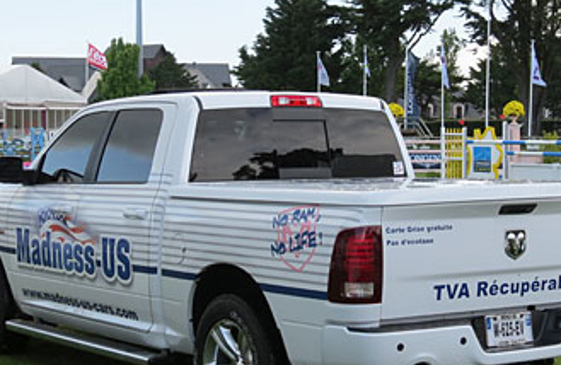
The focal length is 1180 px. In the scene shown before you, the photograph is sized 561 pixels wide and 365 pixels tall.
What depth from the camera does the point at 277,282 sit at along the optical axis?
5928mm

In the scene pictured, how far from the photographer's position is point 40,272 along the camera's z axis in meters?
8.19

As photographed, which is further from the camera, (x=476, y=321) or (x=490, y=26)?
(x=490, y=26)

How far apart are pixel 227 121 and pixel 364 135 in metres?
1.02

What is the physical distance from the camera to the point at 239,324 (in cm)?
619

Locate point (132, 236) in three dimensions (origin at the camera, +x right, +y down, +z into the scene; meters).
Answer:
(-0.89, 0.32, 7.11)

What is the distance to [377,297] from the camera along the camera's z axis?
219 inches

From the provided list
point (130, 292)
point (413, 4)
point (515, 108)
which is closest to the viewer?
point (130, 292)

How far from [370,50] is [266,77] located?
765cm

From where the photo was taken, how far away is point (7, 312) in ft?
28.6

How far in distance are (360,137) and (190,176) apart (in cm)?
132

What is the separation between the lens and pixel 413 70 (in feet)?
166

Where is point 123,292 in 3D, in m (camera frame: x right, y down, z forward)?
(-0.96, 0.68, 7.24)

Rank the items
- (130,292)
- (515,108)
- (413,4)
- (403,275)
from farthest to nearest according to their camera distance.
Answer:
(413,4) → (515,108) → (130,292) → (403,275)

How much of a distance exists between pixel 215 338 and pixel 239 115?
5.05 ft

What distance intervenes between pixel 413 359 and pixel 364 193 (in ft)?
2.70

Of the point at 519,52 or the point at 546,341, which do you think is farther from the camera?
the point at 519,52

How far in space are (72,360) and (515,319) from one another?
397 centimetres

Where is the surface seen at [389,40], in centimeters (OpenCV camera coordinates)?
(563, -735, 6080)

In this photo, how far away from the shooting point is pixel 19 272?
335 inches

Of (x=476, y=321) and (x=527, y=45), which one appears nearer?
(x=476, y=321)

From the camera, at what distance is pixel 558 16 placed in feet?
206

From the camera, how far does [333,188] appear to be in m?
6.21
